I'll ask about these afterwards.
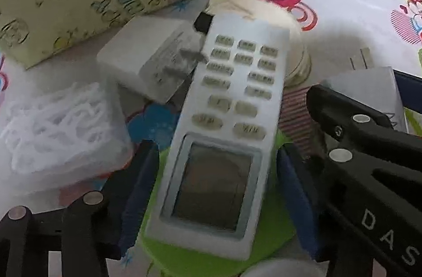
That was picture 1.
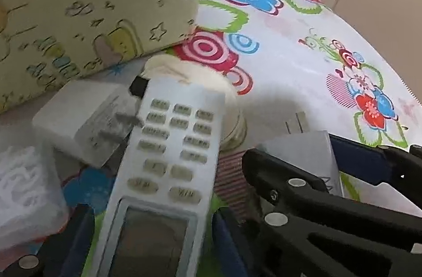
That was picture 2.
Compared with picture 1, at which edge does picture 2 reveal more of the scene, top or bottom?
top
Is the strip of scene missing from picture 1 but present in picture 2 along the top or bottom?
top
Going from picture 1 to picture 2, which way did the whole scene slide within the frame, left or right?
left
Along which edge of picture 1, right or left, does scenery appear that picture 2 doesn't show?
left
